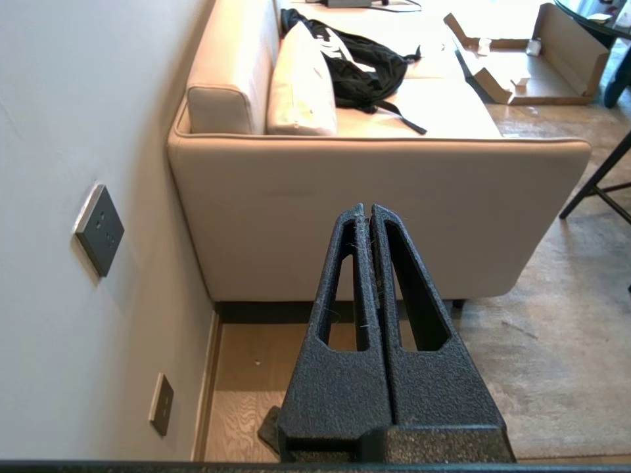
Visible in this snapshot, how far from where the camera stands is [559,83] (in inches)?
90.02

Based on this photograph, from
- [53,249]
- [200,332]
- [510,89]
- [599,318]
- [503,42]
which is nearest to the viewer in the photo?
[53,249]

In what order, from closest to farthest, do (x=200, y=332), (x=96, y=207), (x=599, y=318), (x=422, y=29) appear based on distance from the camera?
(x=96, y=207) → (x=200, y=332) → (x=599, y=318) → (x=422, y=29)

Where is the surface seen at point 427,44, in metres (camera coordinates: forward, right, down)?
(1.729, 0.454, -0.777)

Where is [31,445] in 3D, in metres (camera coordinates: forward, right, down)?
(0.405, -0.265, 0.196)

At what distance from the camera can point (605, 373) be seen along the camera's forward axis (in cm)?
120.4

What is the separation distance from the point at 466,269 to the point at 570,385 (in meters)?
0.48

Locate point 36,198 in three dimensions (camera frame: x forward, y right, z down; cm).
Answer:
(42.1, -26.8, -3.7)

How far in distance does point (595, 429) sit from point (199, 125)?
48.54 inches

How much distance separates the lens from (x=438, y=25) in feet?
6.19

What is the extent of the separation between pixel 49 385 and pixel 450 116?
125.9 cm

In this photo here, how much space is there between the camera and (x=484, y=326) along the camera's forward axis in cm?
130.2

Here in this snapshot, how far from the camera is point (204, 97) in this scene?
2.533ft

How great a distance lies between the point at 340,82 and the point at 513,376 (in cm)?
100.9

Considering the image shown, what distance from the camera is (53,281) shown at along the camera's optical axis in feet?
1.46

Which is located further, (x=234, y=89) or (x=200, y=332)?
(x=200, y=332)

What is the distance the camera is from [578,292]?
4.578ft

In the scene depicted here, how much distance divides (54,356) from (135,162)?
12.68 inches

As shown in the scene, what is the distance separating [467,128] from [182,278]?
0.94 metres

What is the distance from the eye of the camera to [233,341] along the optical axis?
1.26m

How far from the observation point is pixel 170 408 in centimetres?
80.4

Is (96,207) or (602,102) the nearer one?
(96,207)

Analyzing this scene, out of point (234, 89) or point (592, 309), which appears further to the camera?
point (592, 309)
